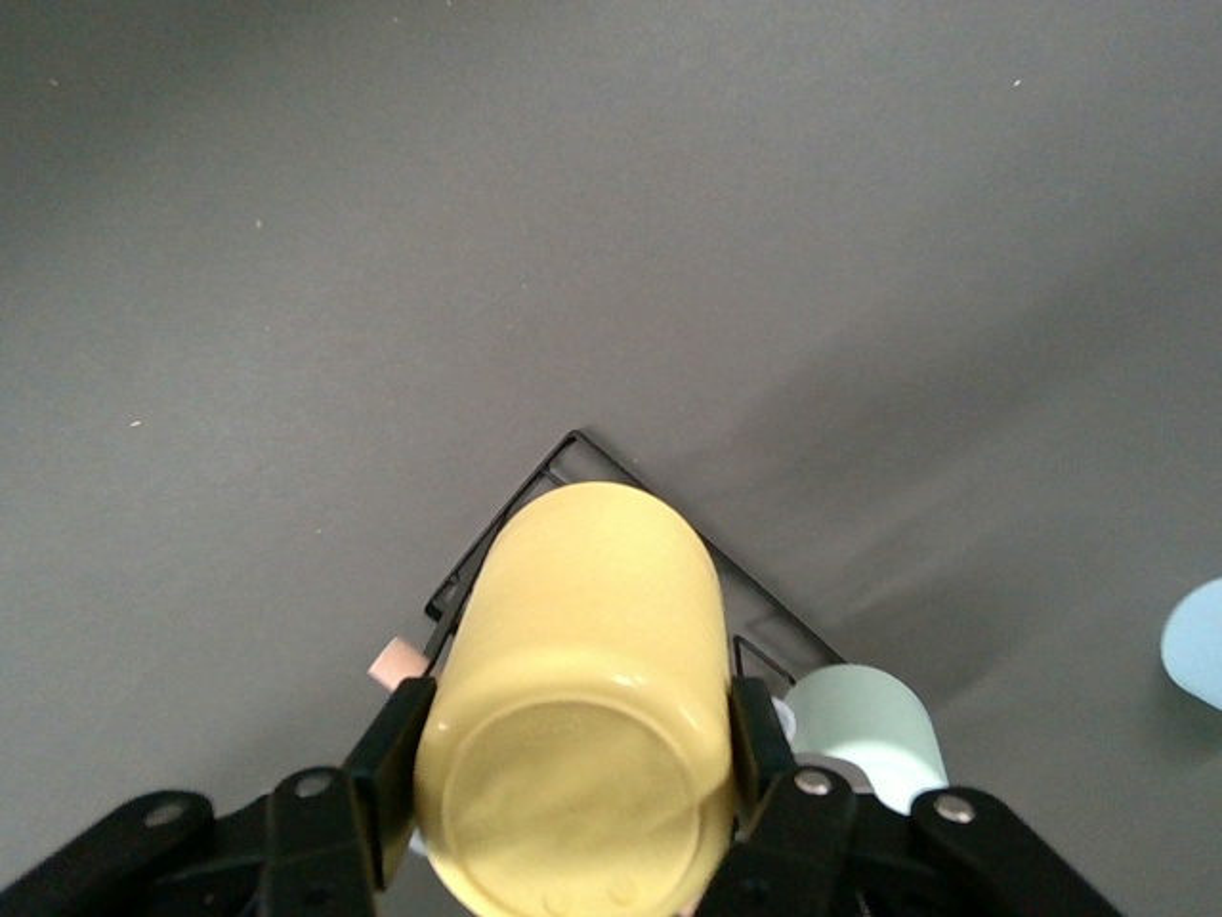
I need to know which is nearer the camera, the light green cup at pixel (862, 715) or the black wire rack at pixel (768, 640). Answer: light green cup
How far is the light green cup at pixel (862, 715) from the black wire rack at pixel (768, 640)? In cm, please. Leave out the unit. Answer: 12.5
